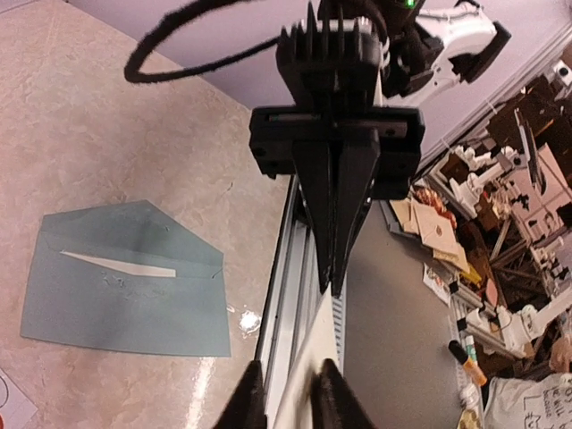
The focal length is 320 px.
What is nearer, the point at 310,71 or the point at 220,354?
the point at 310,71

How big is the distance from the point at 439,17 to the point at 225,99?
0.46 metres

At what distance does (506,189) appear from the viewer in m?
3.59

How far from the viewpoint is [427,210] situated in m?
0.79

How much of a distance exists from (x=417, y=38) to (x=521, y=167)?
75.7 cm

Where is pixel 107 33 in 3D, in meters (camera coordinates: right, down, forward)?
(-0.372, -0.377, 0.507)

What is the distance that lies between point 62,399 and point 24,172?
0.25 meters

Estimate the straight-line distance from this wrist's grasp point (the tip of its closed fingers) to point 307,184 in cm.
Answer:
9.6

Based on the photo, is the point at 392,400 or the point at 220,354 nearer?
the point at 220,354

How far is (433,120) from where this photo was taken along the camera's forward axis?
676mm

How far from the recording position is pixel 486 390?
0.70 meters

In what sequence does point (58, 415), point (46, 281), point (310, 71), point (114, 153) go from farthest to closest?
point (114, 153), point (46, 281), point (58, 415), point (310, 71)

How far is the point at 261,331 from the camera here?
1.185 feet

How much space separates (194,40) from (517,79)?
74.7cm

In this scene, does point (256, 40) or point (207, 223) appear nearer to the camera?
point (207, 223)

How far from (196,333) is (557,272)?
3.48 m

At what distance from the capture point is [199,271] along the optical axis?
1.154 feet

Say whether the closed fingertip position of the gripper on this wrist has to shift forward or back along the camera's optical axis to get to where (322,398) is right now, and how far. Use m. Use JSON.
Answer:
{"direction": "back", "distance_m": 0.025}

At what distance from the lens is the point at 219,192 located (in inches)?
17.83

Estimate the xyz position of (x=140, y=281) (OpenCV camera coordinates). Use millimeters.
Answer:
(-152, 70, 301)

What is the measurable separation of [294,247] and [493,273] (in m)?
3.51

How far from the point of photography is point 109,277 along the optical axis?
28.2cm

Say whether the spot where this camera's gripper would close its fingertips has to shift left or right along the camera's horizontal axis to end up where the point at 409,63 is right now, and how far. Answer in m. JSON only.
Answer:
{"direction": "right", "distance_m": 0.093}

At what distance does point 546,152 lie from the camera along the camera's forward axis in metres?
3.26

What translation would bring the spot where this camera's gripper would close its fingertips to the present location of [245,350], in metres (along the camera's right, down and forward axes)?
(-0.048, 0.102, 0.237)

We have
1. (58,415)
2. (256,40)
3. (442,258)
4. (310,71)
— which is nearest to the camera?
(310,71)

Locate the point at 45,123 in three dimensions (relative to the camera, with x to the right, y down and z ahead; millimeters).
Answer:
(-321, -121, 322)
